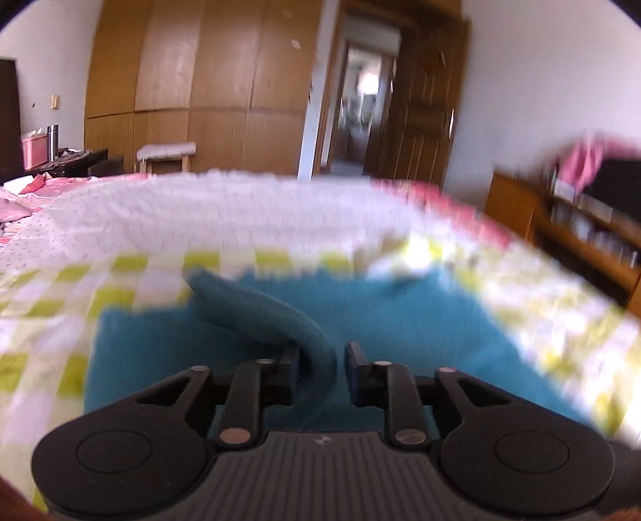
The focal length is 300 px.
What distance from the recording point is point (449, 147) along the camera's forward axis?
2123 mm

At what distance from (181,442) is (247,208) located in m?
0.645

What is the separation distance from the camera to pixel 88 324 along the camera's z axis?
9.25 inches

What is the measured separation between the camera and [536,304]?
0.426 m

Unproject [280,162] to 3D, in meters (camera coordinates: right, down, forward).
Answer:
(-0.303, -0.842, 2.055)

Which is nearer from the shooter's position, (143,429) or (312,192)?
(143,429)

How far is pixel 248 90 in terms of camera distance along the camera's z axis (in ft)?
5.550

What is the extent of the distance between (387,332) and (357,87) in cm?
488.5

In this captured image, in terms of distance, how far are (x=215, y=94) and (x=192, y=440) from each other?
2.138 metres

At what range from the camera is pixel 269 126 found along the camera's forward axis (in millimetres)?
1882

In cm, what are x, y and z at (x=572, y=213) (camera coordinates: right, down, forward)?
(111.0, -28.6, 95.0)

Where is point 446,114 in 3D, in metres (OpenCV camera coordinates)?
(1.039, -1.353, 2.058)

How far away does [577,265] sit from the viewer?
43.66 inches

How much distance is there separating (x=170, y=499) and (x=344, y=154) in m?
5.707

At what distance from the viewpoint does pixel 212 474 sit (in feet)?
0.150

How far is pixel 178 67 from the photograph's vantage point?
1.441 meters

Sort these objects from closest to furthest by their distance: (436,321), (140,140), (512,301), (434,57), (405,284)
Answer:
(436,321) < (405,284) < (512,301) < (140,140) < (434,57)

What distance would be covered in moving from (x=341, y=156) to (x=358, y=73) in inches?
67.41

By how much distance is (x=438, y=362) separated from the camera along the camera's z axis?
0.247 meters

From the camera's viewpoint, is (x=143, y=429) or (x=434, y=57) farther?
(x=434, y=57)

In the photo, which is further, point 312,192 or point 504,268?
point 312,192

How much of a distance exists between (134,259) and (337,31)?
278.5 cm

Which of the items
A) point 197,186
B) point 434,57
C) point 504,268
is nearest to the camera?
point 504,268
